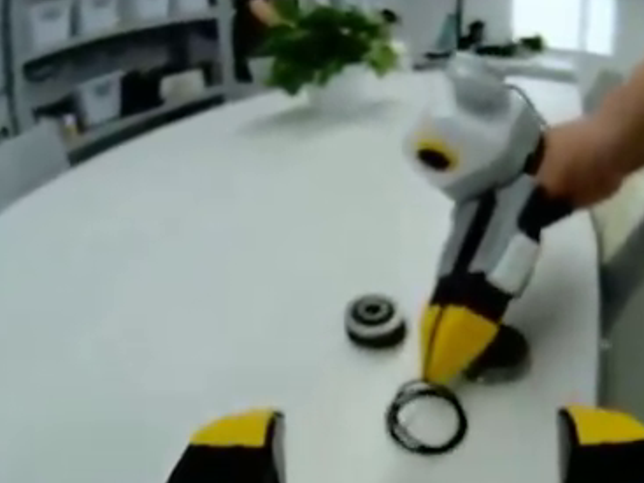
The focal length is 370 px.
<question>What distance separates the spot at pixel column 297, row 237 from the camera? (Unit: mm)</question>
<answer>396 mm</answer>
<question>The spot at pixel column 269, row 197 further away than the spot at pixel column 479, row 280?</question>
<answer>yes</answer>
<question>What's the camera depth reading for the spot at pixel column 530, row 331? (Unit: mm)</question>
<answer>235 mm</answer>
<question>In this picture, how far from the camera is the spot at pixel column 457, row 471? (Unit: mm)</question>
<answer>162 mm</answer>
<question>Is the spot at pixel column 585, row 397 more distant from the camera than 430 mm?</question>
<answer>no</answer>
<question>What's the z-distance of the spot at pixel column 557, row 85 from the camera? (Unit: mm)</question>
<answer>1299 mm</answer>
